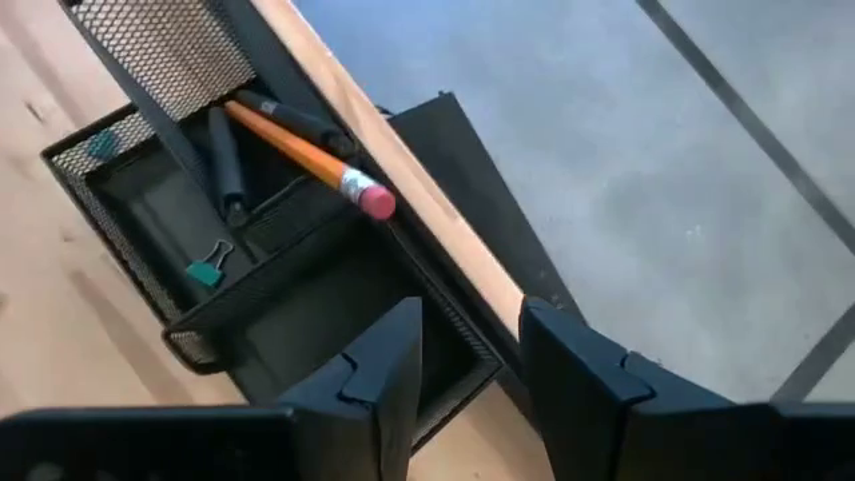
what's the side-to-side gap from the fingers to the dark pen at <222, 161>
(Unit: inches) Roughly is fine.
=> The side-to-side move that centers the gripper on the dark pen at <222, 161> is 4 in to the left.
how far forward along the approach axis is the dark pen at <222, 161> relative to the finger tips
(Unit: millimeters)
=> Projected onto the approach axis, the distance from the fingertips to the dark pen at <222, 161> comes to 112 mm.
